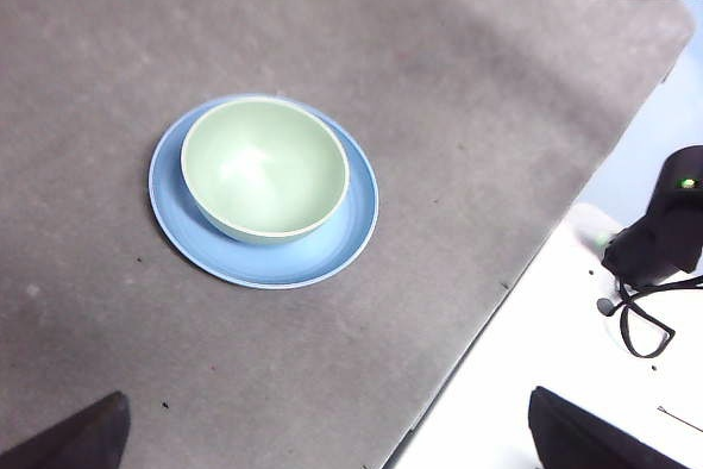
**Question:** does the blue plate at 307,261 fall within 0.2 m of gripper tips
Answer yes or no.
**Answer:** no

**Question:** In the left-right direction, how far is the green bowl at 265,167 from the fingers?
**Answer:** 0.061 m to the left or so.

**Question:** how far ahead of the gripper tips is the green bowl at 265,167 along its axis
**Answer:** 0.395 m in the pointing direction.

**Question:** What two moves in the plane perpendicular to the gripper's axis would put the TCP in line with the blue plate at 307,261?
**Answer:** Move the gripper 0.022 m to the left and 0.082 m down.

